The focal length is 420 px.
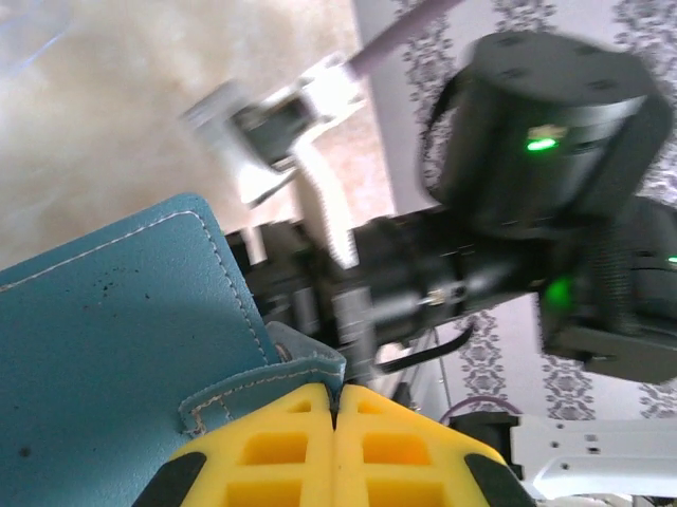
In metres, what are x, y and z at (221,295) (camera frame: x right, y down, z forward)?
(-0.028, 0.010, 0.107)

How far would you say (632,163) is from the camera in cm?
14.1

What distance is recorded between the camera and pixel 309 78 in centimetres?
13.4

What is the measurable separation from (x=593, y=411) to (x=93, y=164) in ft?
2.527

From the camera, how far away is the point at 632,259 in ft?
0.557

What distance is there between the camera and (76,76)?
19.2 cm

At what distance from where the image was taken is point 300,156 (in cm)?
14.5

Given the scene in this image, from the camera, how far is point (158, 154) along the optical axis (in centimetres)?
23.0

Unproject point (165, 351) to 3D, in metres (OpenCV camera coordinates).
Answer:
(-0.041, 0.023, 0.103)

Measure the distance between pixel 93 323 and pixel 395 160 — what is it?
1.891 feet

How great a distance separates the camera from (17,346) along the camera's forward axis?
9.0 centimetres

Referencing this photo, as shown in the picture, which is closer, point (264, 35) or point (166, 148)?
point (166, 148)

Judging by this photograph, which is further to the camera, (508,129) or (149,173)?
(149,173)

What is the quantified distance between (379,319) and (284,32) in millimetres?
313

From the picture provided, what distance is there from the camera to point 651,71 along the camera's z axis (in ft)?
0.459

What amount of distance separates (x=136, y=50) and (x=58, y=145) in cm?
7.9

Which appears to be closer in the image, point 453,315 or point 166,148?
point 453,315
